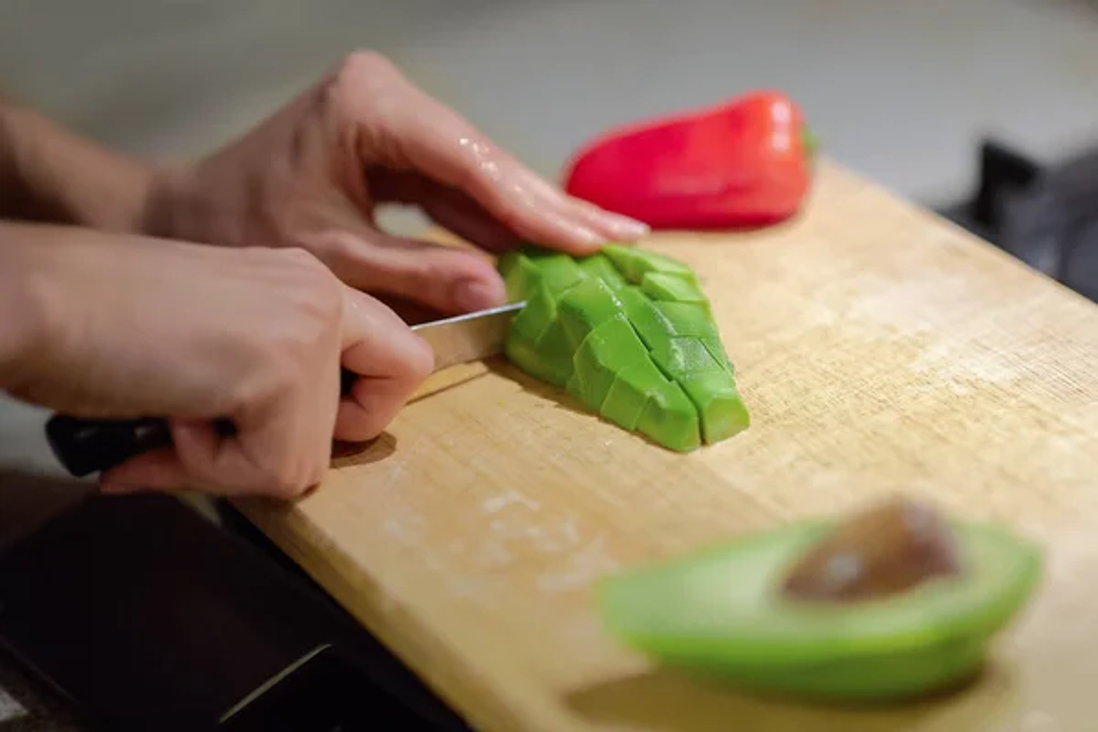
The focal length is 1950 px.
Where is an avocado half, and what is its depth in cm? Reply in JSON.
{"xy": [815, 635], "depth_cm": 53.2}
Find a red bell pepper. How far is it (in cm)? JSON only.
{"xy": [701, 165], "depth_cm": 78.5}
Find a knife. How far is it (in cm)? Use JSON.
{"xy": [156, 434], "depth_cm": 64.8}
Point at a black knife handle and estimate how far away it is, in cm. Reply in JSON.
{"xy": [119, 436], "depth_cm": 64.5}
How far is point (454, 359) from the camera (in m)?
0.71
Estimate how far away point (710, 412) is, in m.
0.65
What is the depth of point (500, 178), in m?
0.72
